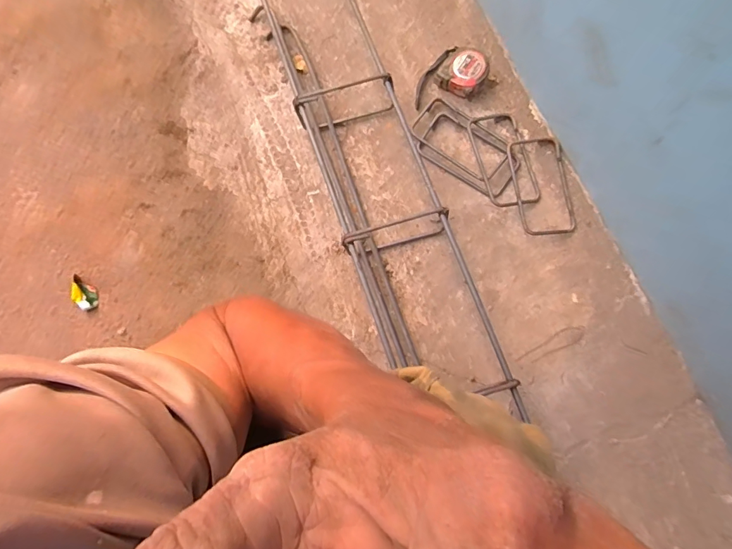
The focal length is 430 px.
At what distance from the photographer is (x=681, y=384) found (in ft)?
1.821

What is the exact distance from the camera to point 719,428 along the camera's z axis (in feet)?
1.835

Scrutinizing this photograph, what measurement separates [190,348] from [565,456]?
1.704 ft

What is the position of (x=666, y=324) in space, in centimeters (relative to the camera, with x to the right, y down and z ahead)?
(40.2, 6.6, 57.0)

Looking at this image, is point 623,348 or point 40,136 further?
point 40,136

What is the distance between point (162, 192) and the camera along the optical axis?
677 millimetres

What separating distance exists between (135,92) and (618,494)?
94.1 centimetres

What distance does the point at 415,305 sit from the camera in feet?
2.055

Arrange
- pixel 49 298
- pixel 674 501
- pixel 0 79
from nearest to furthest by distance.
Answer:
1. pixel 674 501
2. pixel 49 298
3. pixel 0 79

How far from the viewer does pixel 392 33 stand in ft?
2.359

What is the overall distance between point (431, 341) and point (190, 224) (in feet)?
1.336

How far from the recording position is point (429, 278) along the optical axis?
632 mm

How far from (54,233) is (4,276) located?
9.2 centimetres

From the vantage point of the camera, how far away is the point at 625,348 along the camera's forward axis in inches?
22.45

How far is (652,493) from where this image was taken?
55.4 cm

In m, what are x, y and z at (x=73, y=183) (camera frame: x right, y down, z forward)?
(-0.461, -0.144, 0.680)

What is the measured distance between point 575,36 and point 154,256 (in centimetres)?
69.1

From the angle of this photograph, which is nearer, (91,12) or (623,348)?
(623,348)

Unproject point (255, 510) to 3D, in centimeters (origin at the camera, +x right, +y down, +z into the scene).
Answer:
(-2.3, 4.9, 9.0)

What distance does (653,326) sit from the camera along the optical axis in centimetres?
57.3

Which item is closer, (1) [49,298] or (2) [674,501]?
(2) [674,501]

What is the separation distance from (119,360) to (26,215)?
61.3cm

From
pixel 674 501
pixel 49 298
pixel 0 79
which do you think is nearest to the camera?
pixel 674 501
